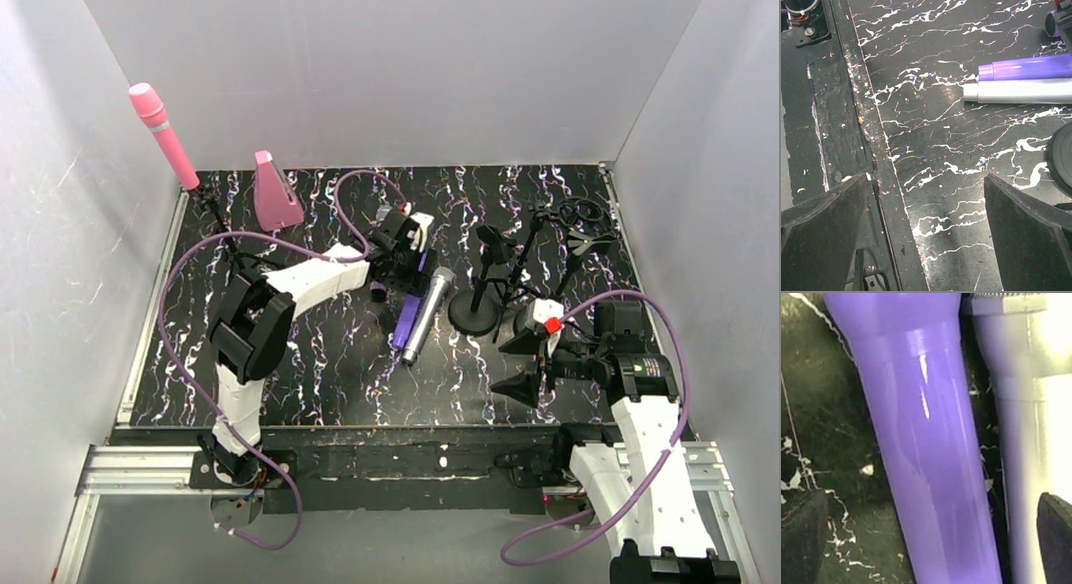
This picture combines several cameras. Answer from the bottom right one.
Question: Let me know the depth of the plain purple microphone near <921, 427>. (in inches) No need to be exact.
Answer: 6 inches

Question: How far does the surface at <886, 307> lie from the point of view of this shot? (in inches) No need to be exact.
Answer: 6 inches

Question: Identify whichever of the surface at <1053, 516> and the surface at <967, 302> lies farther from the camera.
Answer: the surface at <967, 302>

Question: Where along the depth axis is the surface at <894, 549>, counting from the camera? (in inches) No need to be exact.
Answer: 8 inches

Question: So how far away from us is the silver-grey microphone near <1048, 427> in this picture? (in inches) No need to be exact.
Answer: 7 inches

